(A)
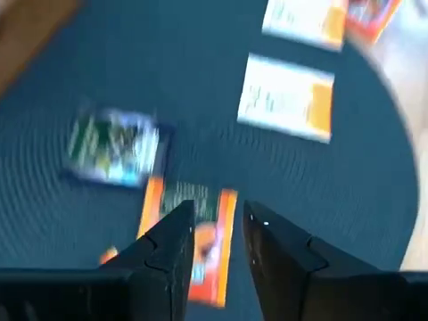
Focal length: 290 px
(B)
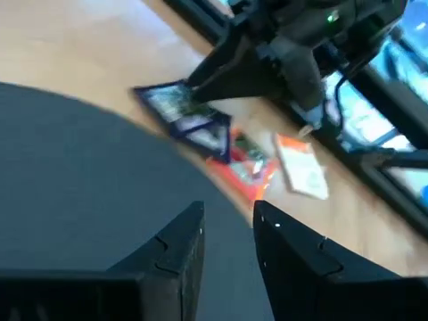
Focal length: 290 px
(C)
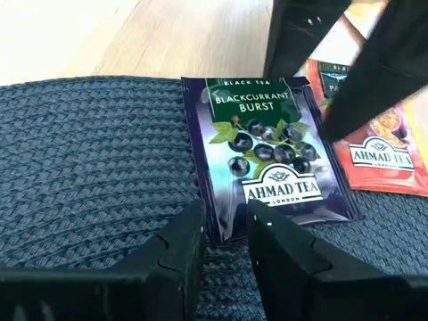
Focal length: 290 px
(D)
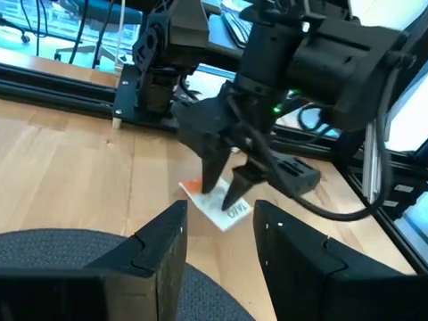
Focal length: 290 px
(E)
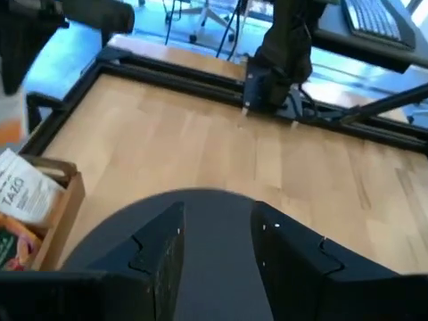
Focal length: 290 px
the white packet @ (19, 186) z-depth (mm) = 315
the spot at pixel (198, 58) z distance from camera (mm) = 684
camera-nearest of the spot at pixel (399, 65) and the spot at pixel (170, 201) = spot at pixel (170, 201)
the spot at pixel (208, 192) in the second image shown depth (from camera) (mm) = 243
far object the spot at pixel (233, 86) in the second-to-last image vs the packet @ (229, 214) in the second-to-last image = packet @ (229, 214) in the second-to-last image
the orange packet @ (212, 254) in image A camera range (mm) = 204
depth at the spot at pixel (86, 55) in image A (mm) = 249
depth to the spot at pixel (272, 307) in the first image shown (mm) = 81
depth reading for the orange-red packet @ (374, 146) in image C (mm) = 147
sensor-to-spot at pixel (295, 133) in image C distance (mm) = 137
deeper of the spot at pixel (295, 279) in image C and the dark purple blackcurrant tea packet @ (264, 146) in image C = dark purple blackcurrant tea packet @ (264, 146) in image C
